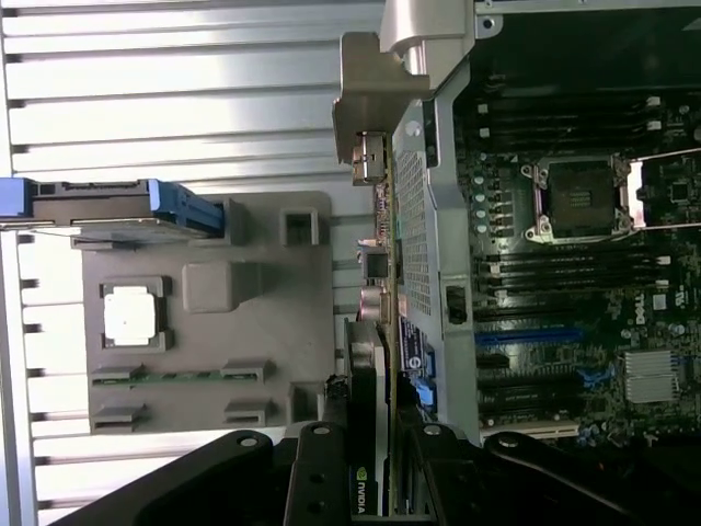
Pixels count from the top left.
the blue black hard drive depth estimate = 23.1 centimetres
